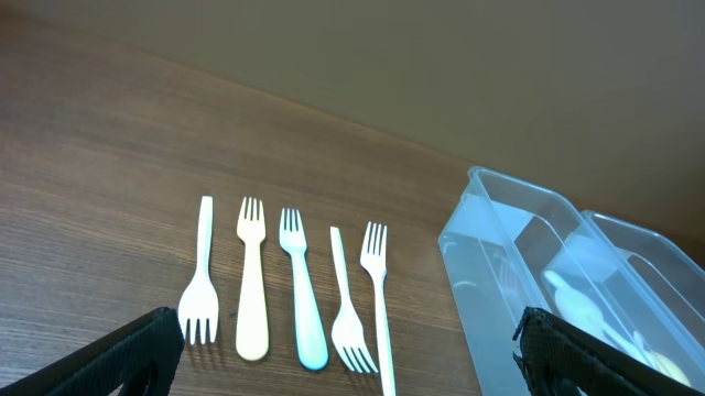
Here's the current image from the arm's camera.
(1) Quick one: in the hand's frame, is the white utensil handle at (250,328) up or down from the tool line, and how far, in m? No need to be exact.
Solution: Down by 0.13 m
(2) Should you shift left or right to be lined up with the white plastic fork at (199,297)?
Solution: Left
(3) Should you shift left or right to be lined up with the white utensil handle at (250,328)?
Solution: Left
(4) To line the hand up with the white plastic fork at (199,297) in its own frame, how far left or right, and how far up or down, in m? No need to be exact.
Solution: Left by 0.11 m / down by 0.11 m
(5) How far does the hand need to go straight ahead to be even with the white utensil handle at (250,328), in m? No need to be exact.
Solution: 0.12 m
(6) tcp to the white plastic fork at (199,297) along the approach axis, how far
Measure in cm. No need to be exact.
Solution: 13 cm
